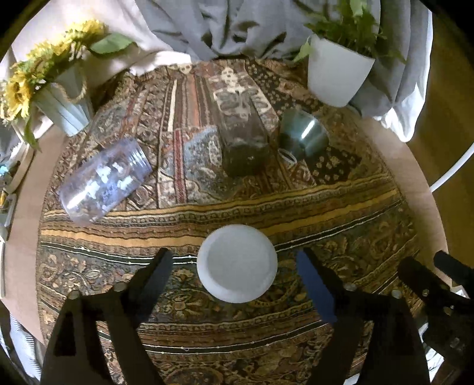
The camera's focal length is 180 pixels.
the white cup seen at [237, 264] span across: 2.4 inches.
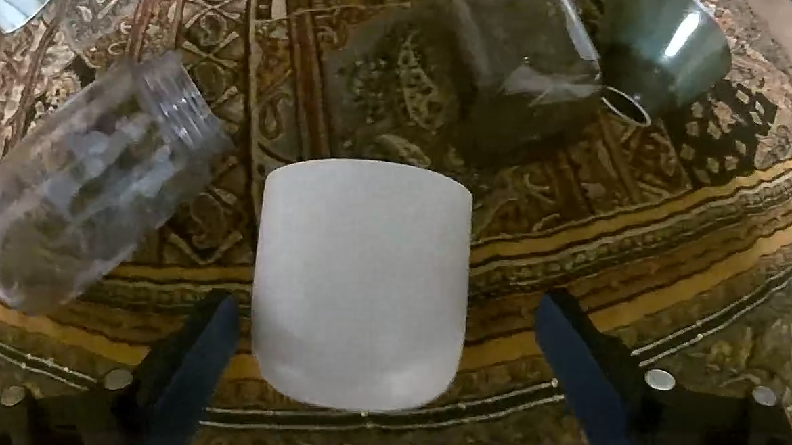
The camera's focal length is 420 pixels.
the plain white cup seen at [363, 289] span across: 2.4 inches.
